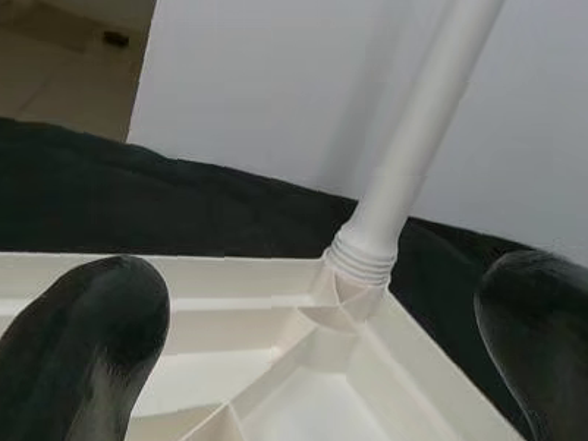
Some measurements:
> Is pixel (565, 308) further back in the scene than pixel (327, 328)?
no
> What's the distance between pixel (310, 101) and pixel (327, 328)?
29.5 cm
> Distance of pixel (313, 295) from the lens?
36.1 cm
